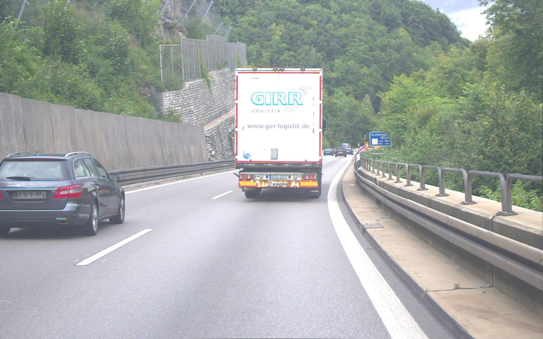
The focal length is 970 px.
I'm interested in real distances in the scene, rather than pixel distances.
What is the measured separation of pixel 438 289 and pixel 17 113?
19.4 m

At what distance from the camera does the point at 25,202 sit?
1527 centimetres

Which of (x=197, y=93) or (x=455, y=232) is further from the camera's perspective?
(x=197, y=93)

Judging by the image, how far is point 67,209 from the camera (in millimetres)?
15267

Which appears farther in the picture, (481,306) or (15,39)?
(15,39)

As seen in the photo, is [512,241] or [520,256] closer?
[520,256]

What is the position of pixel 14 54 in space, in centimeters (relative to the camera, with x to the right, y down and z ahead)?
(-973, -422, 3699)

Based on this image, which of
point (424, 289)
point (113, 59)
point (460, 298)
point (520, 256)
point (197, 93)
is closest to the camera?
point (520, 256)

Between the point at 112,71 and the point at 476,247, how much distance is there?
42.8 m

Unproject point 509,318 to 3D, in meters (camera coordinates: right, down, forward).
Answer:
(1.98, 1.26, 8.01)

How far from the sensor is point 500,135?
36.8 meters

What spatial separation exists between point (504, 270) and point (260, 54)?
1928cm

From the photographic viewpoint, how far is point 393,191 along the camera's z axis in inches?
831

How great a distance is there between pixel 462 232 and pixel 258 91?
662 inches

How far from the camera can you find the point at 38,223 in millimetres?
15100

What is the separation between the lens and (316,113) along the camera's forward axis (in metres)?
27.3

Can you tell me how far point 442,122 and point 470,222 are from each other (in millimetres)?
53950

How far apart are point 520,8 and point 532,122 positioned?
113ft

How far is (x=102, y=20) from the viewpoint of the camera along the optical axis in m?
63.3

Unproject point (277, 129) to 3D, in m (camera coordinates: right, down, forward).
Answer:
(0.21, -1.03, 27.37)

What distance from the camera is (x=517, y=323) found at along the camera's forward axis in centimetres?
789

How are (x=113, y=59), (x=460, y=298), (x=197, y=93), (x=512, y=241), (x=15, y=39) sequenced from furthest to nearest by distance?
(x=197, y=93), (x=113, y=59), (x=15, y=39), (x=460, y=298), (x=512, y=241)

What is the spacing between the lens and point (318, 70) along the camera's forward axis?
27.2 metres
